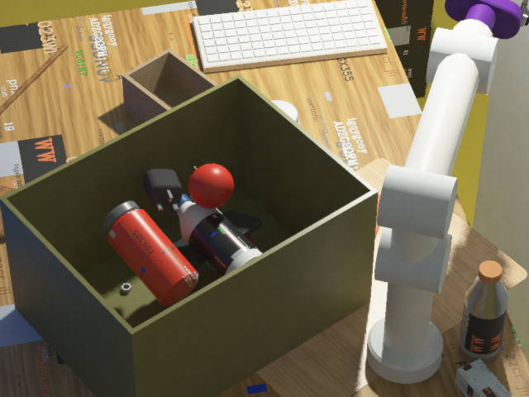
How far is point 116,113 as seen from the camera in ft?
9.082

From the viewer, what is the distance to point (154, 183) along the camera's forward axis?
2407 millimetres

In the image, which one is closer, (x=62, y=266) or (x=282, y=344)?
(x=62, y=266)

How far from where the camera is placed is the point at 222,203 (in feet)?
7.848

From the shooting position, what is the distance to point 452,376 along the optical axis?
2.399 metres

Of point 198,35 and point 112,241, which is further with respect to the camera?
point 198,35

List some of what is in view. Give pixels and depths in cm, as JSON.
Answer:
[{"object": "bottle", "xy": [483, 315], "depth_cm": 233.9}, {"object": "plug", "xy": [163, 188], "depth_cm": 240.4}]

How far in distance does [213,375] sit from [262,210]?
1.175 ft

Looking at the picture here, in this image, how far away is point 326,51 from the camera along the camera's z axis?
2854mm

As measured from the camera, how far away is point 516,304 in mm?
3334

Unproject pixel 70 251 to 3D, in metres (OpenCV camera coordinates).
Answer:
(-0.272, 0.074, 2.476)

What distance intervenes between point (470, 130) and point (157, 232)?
1.718m

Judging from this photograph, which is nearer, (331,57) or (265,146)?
(265,146)

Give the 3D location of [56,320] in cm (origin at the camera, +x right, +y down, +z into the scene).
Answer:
(-27.8, 16.3, 236.1)

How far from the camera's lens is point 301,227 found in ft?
8.353

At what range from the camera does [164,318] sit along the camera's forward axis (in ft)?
7.167

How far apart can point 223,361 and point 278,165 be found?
328 mm

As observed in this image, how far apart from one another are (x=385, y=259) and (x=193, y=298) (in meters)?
0.252
